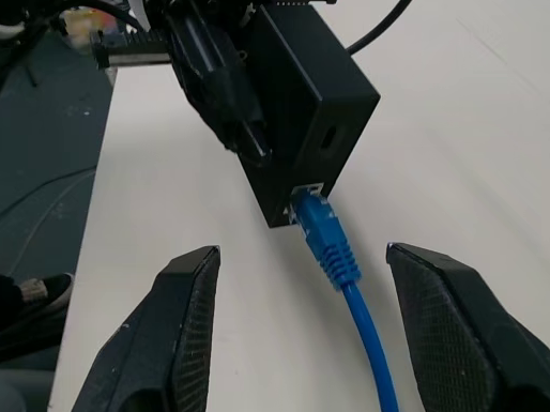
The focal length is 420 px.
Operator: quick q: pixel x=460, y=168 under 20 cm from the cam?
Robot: no
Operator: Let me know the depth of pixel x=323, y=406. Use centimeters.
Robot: It's 20.2 cm away.
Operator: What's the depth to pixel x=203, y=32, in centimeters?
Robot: Looks like 14.4 cm.
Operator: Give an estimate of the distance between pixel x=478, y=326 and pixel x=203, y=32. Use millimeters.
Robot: That's roughly 124 mm.
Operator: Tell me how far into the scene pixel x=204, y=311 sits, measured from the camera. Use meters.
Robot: Roughly 0.079 m.
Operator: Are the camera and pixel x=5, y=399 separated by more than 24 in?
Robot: no
